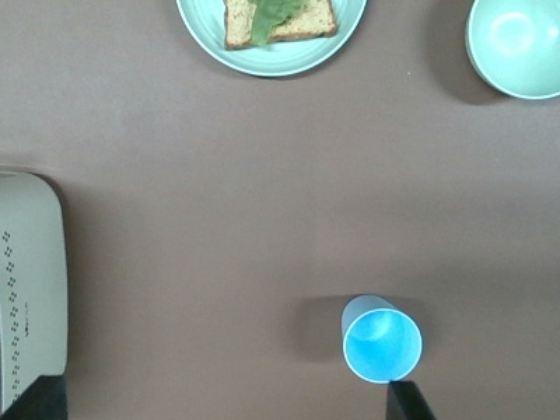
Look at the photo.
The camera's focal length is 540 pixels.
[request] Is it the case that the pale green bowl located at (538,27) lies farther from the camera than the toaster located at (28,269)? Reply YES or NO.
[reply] YES
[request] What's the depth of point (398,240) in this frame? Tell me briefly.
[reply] It's about 60.7 centimeters away.
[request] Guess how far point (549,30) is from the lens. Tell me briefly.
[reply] Close to 56.4 centimeters.
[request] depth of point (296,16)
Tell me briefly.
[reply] Close to 55.1 centimeters.
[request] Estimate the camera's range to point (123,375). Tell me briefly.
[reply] 62.2 centimeters, roughly.
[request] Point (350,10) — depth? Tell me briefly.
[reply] Close to 56.0 centimeters.
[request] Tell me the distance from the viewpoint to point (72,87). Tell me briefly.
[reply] Point (72,87) sits about 57.6 centimeters away.
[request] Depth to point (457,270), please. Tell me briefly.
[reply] It's about 61.3 centimeters away.
